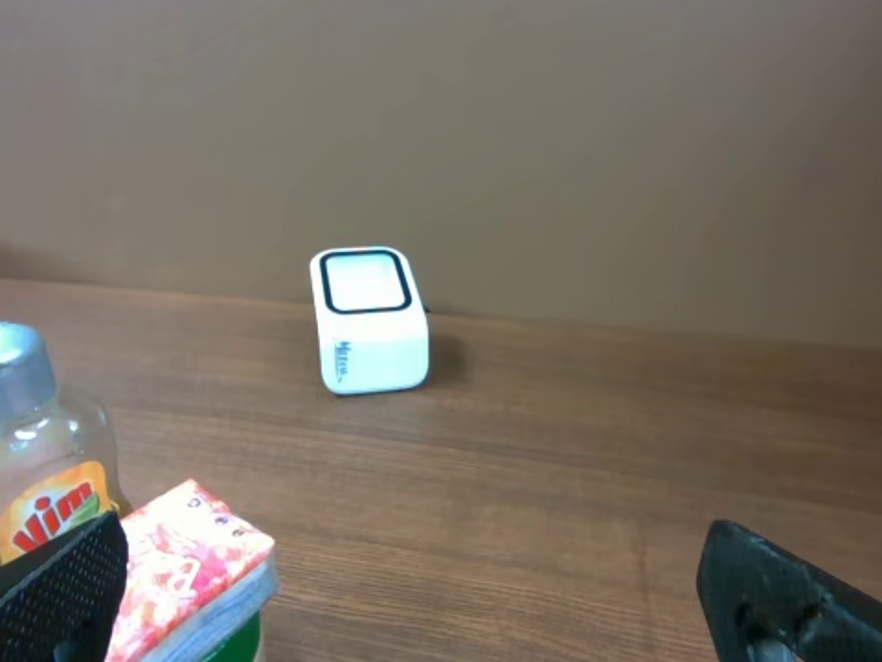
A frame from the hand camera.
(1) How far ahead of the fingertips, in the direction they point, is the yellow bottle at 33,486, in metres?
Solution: roughly 0.102 metres
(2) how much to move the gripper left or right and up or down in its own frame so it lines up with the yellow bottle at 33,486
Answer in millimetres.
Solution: 141 millimetres left / 73 millimetres down
